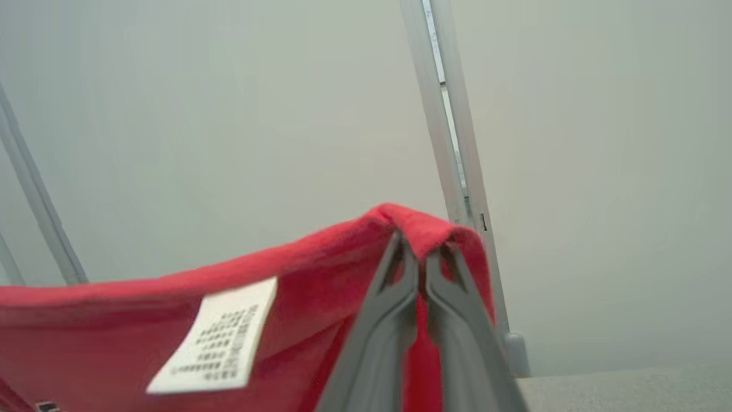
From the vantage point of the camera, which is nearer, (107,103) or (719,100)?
(719,100)

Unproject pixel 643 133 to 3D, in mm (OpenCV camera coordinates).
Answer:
(378, -99, 479)

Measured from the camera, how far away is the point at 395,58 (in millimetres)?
545

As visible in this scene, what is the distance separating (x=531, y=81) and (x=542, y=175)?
13.4 cm

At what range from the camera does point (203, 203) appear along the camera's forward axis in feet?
2.38

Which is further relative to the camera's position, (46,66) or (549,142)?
(46,66)

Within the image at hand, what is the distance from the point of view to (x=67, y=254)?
0.86 m

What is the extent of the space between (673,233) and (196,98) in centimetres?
77.3

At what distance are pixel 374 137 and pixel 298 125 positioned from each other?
126 mm

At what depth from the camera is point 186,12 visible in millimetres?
625

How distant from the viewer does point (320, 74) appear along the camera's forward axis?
23.06 inches

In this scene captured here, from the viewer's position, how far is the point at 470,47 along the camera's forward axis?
51.2cm

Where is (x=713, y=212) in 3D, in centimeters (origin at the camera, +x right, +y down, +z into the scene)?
(48.5, 0.9, 47.6)

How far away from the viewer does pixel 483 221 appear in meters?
0.58

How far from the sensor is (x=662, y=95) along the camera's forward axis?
459 mm

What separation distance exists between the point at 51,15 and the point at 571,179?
92.1 cm

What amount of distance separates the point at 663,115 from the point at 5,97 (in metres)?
1.16

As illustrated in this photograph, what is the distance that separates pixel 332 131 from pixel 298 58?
119 mm

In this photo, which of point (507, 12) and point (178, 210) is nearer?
point (507, 12)

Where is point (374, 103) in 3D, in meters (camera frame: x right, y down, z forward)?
(0.013, -0.154, 0.576)

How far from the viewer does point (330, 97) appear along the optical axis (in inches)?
23.31
